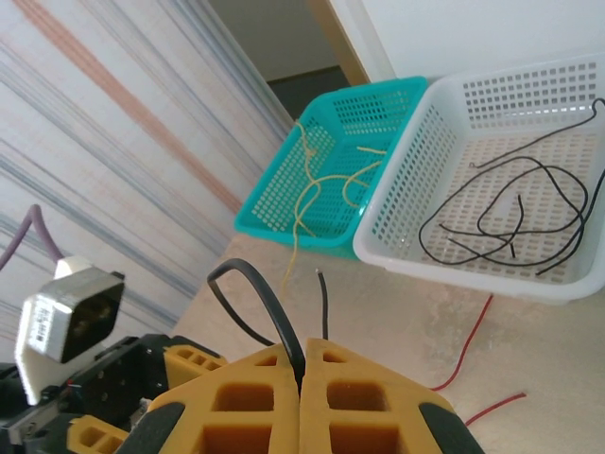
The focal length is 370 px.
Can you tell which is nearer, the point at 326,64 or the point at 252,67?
the point at 252,67

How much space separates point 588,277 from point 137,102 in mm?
752

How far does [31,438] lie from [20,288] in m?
0.564

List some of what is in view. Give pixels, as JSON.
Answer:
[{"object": "black cable", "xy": [267, 300]}]

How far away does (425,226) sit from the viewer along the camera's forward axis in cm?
55.4

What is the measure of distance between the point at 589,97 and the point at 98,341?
2.036 ft

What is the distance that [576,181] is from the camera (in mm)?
474

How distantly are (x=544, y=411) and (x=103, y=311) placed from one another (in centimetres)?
40.4

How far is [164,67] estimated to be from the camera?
2.459ft

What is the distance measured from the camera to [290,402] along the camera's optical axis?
2.55 inches

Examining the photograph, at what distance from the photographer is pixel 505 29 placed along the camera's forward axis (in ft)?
1.913

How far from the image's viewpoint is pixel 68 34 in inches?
24.80

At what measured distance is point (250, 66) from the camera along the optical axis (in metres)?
0.859

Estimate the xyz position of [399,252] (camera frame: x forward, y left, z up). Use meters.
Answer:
(0.524, -0.139, -0.038)

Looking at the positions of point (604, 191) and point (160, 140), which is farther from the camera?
point (160, 140)

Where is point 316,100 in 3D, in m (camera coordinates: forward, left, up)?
(0.776, -0.033, 0.259)

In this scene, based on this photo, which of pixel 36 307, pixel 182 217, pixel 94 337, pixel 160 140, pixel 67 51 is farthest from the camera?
pixel 182 217

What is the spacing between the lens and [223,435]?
0.061 metres
